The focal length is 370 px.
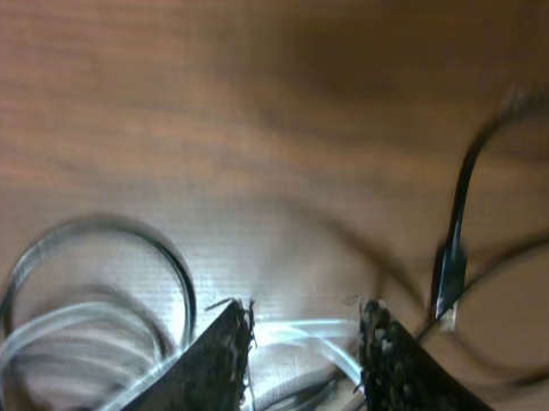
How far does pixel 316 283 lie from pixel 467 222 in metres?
0.084

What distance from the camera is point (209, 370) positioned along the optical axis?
0.064 m

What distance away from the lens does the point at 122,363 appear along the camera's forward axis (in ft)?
0.642

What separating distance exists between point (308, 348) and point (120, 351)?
97 mm

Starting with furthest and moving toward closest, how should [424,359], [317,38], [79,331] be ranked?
[79,331] → [317,38] → [424,359]

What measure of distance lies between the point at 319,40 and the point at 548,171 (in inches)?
5.30

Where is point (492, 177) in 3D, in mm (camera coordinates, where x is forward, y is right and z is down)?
(182, 111, -14)

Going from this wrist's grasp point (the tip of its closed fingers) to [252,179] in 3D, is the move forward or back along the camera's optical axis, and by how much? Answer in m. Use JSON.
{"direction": "forward", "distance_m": 0.086}

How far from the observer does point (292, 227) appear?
0.607 feet

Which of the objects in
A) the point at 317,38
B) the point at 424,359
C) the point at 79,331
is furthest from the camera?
the point at 79,331

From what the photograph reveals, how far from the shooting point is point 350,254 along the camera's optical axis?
7.39 inches

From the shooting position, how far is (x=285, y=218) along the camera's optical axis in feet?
0.605

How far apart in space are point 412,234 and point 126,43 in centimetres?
16.4

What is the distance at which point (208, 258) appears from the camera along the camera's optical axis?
18.7 cm

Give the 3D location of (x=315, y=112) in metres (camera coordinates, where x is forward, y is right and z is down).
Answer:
(0.176, 0.020, -0.045)

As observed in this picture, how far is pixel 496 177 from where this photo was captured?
0.598 ft

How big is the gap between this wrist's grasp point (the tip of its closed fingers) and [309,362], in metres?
0.114

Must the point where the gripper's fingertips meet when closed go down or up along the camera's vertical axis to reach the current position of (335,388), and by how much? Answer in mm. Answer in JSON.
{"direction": "down", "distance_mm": 65}

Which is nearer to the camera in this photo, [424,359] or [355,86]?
[424,359]

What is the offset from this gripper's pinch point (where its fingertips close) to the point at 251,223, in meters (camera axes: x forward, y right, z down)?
(0.090, -0.017, -0.026)

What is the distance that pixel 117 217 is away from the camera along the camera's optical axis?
18.3 cm

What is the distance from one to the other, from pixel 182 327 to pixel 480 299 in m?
0.158

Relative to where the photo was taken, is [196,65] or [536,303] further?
[536,303]

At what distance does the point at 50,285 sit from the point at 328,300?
0.139 m

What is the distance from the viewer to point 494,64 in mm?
173

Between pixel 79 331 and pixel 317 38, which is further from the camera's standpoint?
pixel 79 331

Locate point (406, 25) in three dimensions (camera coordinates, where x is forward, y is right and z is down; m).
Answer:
(0.170, 0.062, -0.085)
